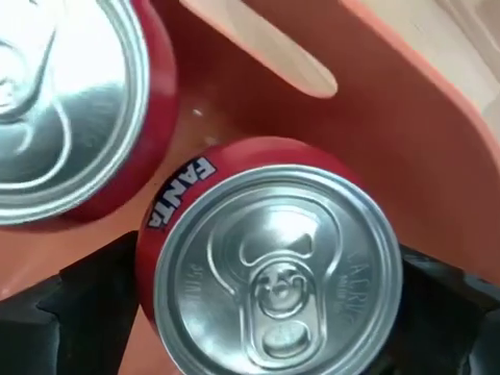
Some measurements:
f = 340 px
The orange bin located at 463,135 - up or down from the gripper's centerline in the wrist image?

Should be up.

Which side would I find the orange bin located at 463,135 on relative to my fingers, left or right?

For the orange bin located at 463,135, it's right.

